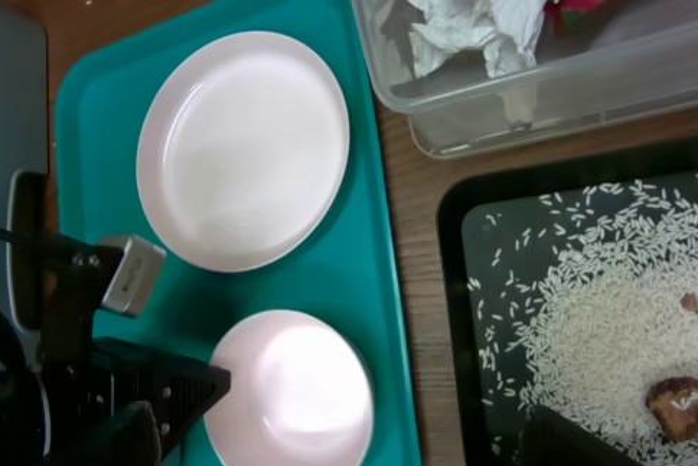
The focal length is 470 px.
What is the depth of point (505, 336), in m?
0.30
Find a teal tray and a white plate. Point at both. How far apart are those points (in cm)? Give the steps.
Teal tray: at (332, 282), depth ~ 34.1 cm
White plate: at (245, 129), depth ~ 37.2 cm
Offset in the image plane ~ 13.9 cm
Depth offset = 37.2 - 34.1 = 3.1 cm
Total distance = sqrt(offset in the image plane**2 + depth offset**2) = sqrt(13.9**2 + 3.1**2) = 14.2 cm
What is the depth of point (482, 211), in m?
0.31
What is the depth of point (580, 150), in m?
0.29
